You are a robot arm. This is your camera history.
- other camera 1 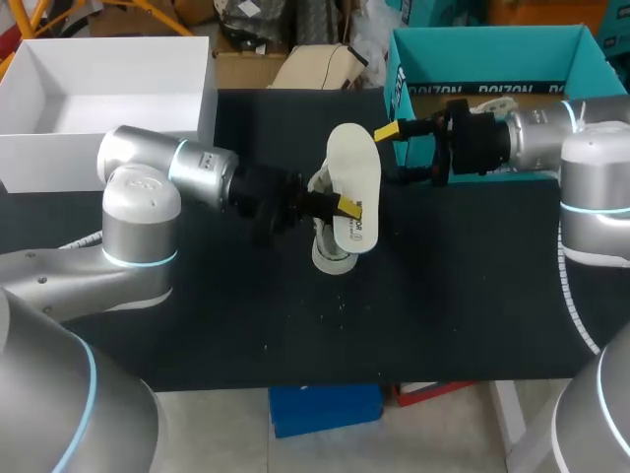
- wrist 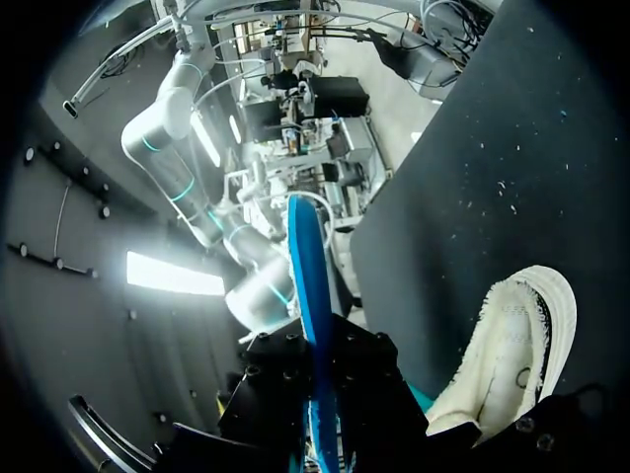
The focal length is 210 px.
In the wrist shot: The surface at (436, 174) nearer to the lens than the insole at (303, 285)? No.
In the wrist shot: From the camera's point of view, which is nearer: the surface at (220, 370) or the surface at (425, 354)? The surface at (425, 354).
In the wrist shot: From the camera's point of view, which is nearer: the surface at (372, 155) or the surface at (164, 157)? The surface at (164, 157).
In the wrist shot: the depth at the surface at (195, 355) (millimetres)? 2788 mm.
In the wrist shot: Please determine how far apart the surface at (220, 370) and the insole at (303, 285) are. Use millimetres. 4784 mm.
